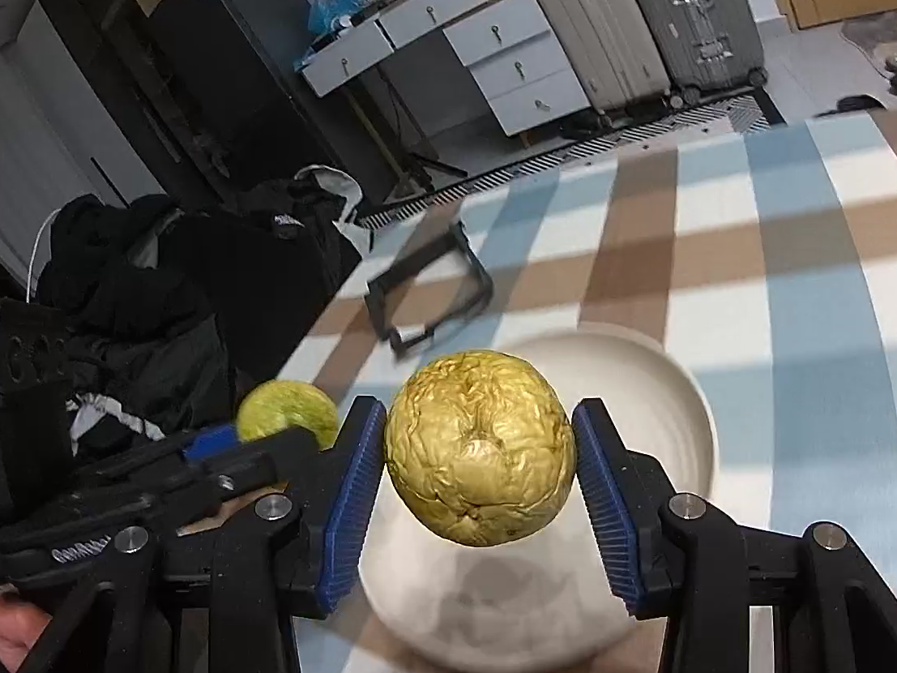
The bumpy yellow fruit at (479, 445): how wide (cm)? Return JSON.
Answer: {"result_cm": 4.0}
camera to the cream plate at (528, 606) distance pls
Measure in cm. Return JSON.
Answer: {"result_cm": 19.5}
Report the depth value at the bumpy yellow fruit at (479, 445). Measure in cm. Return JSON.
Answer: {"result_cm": 9.7}
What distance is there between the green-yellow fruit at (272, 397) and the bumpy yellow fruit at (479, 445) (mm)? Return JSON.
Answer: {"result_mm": 130}
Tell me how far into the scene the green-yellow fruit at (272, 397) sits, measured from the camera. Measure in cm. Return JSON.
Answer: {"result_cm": 19.3}
